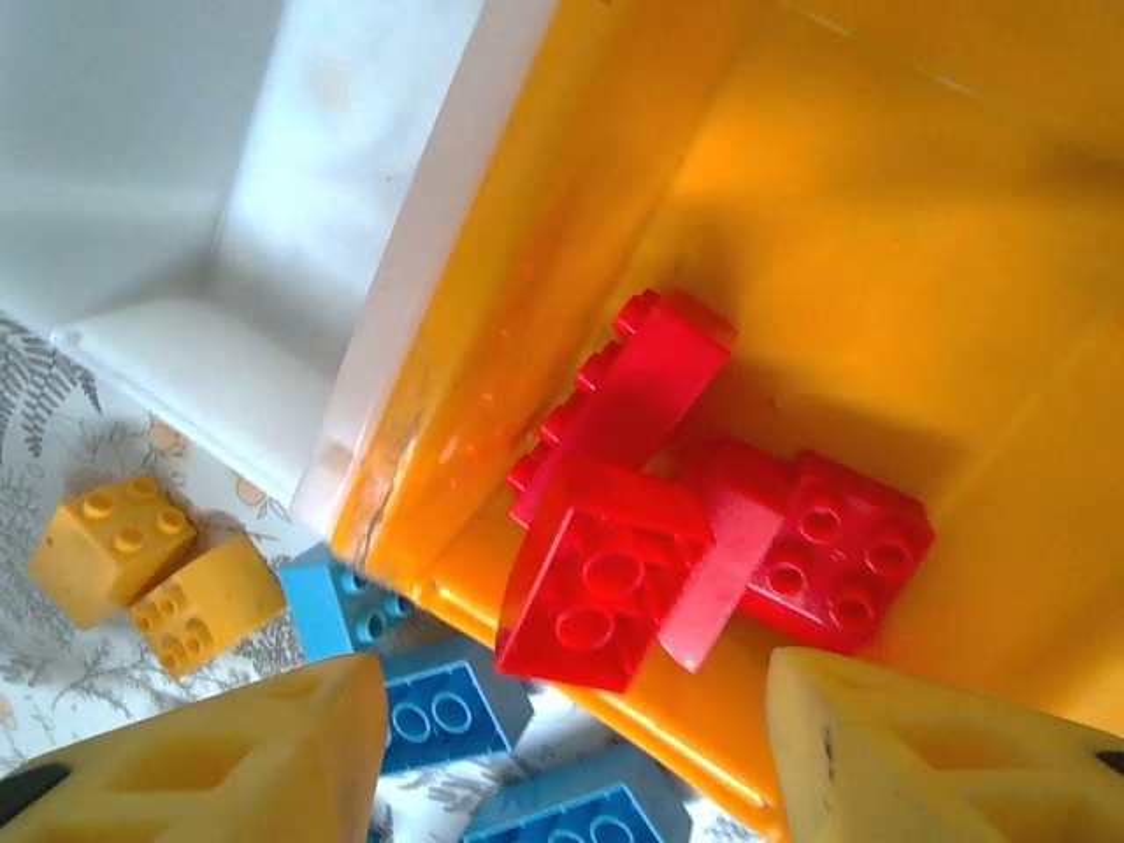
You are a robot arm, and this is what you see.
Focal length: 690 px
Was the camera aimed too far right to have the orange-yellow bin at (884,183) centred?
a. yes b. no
b

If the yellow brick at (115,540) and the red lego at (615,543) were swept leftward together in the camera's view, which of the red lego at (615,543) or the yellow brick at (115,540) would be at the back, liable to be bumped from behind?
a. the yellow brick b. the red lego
b

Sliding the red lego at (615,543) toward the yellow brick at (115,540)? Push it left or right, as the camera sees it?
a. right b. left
b

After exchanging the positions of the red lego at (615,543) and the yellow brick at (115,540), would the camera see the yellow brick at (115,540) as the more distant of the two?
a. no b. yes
a

